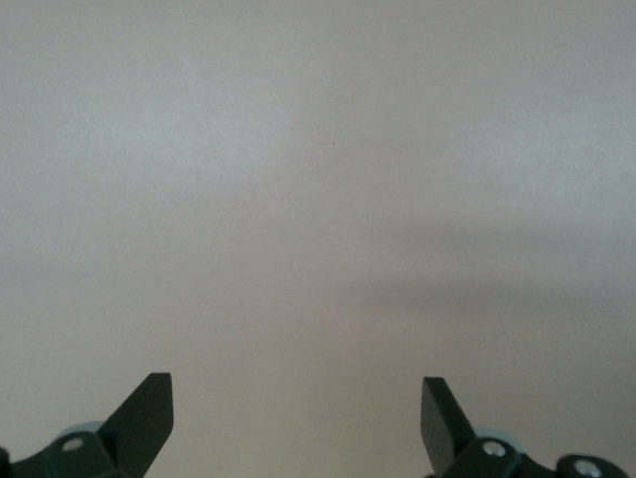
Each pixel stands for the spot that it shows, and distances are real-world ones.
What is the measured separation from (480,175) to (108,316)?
573mm

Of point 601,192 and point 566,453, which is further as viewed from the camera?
point 566,453

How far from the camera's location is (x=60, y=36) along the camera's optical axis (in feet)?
1.89

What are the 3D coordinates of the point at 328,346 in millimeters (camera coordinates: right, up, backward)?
(16, -159, -626)

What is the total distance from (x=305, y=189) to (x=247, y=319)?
20.8 cm

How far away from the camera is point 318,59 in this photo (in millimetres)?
571

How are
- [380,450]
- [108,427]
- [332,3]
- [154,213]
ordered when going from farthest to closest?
[380,450] > [154,213] > [332,3] > [108,427]

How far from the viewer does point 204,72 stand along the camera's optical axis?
57.7 centimetres

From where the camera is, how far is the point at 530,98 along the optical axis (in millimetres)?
572

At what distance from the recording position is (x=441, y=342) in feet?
2.04

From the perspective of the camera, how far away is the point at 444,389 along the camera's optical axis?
0.447ft

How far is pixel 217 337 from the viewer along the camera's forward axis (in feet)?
2.06

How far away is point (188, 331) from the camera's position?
62.7 cm

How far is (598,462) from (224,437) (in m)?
0.64

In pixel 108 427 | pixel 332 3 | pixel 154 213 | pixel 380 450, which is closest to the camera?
pixel 108 427

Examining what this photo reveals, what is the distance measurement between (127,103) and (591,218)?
66.9cm

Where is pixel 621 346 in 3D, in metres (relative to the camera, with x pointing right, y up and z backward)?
(0.450, -0.160, -0.616)

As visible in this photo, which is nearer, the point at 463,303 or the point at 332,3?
the point at 332,3

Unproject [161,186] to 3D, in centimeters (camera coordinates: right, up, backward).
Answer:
(-22.0, 7.3, -59.9)

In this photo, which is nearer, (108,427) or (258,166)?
(108,427)

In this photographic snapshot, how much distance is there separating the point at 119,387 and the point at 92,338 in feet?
0.28

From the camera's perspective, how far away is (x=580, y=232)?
59.5cm

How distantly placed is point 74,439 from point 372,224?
0.52 metres
